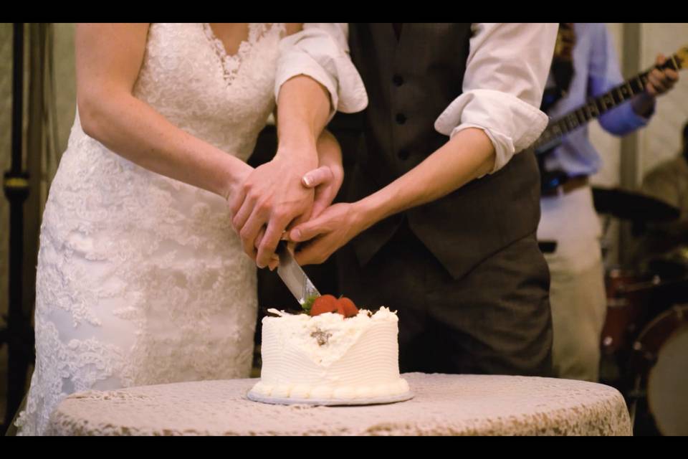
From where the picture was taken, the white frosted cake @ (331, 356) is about 1.60 m away.
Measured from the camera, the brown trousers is 2.05 m away.
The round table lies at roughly 1.42 m from the camera.
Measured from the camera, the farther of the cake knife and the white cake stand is the cake knife.
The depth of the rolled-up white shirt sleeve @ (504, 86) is 1.99 m.
